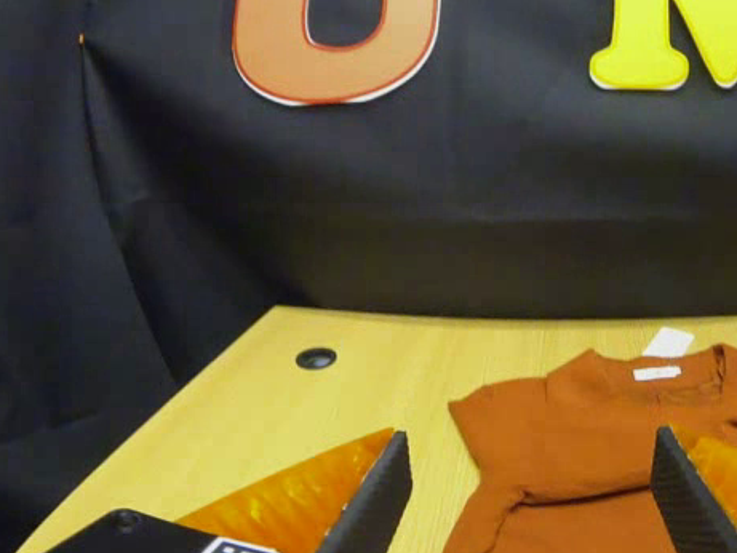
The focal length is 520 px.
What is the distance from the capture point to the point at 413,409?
1.775 ft

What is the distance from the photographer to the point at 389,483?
133 mm

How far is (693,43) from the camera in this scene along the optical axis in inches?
17.38

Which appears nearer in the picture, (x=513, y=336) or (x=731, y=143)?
(x=731, y=143)

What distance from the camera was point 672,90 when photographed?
472mm

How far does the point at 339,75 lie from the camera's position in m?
0.594

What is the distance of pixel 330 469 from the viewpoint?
0.129 m

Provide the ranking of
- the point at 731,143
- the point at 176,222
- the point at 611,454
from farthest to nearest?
1. the point at 176,222
2. the point at 731,143
3. the point at 611,454

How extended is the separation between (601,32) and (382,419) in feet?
1.805

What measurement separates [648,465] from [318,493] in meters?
0.357

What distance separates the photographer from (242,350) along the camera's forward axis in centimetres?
70.4

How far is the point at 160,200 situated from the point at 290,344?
32.7 centimetres

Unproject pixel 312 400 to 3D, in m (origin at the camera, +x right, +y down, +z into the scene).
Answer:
(-0.072, 0.161, 0.582)

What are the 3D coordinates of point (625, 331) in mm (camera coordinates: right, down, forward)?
(335, 91, 614)

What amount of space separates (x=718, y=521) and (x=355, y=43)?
63.3 centimetres

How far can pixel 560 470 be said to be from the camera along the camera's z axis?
384 mm

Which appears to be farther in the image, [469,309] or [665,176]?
[469,309]

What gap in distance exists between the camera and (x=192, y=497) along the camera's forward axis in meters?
0.440

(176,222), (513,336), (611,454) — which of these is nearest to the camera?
(611,454)

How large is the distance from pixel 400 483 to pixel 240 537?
0.060 meters

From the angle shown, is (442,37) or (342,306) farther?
(342,306)

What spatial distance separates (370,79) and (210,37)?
0.839 ft

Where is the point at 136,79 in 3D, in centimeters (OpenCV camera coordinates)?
(-37.8, -31.0, 67.2)
